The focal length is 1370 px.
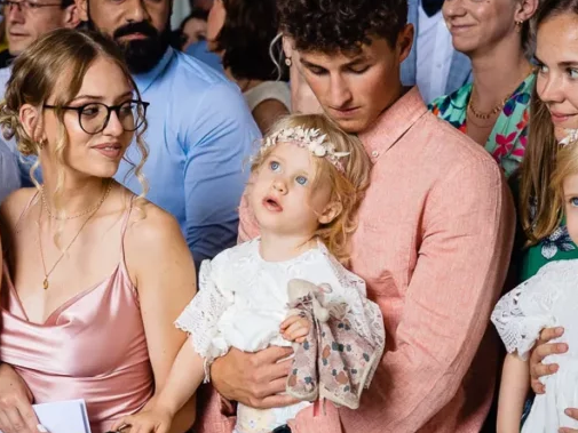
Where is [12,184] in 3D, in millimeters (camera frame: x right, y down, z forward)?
(-725, -84, 3584)

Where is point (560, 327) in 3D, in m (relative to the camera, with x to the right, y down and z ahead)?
(0.53, 0.22, 2.65)

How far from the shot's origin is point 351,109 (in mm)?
2772

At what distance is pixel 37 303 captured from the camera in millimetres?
2891

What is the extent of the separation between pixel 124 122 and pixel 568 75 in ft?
3.05

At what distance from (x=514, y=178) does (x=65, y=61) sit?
1.02 meters

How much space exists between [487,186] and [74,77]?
0.89 meters

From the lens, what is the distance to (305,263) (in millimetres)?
2713

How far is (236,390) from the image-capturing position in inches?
107

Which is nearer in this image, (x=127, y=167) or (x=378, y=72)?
(x=378, y=72)

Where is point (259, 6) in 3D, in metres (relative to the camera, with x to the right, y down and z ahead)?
(-0.10, -0.68, 4.38)

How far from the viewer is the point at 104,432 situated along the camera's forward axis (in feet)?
9.43

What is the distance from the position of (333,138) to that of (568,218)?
491 millimetres

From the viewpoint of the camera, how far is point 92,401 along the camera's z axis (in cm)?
287

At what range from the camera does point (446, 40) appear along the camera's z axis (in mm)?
4922

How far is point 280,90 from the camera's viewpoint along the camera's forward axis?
14.2 feet

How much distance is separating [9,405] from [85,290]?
0.29 meters

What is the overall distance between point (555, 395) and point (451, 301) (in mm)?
277

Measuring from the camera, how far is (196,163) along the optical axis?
12.7ft

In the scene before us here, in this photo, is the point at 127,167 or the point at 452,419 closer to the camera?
the point at 452,419
